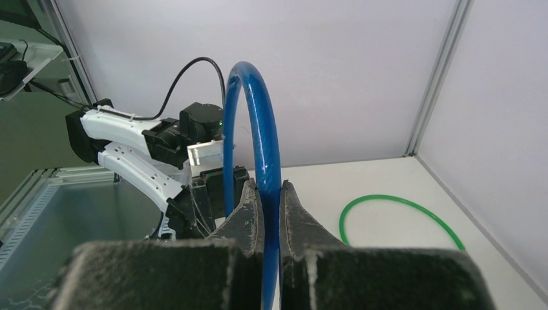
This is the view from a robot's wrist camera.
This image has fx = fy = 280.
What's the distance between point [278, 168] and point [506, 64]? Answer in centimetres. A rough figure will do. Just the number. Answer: 78
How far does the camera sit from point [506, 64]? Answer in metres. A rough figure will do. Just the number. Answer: 0.65
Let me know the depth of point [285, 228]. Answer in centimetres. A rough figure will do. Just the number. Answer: 9
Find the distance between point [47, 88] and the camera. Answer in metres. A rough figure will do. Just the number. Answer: 0.72
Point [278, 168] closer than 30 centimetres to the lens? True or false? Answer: true
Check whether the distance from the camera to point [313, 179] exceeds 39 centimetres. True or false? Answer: true
